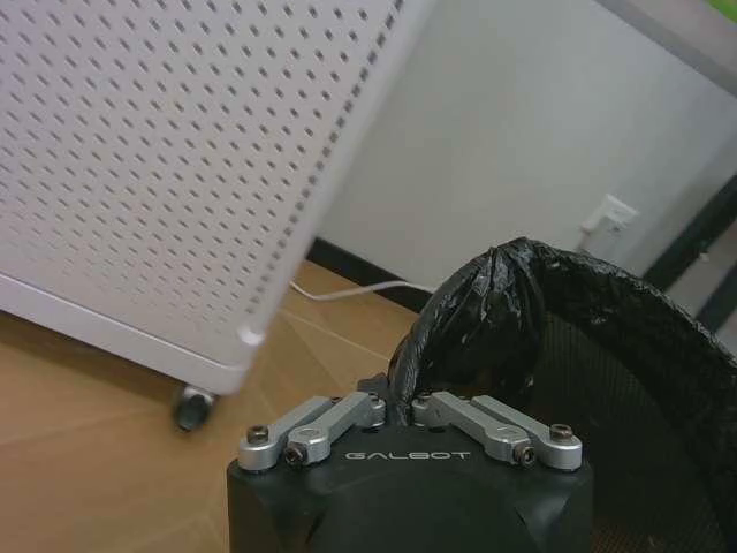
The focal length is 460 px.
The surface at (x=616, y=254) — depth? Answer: Looks like 100.6 cm.
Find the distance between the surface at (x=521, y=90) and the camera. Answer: Its depth is about 86.2 cm.
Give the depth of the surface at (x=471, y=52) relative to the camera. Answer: Maybe 83.5 cm.
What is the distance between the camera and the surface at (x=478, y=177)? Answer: It's 93.8 cm away.
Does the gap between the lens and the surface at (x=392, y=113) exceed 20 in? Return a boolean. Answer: true
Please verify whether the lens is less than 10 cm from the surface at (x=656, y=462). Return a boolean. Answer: false
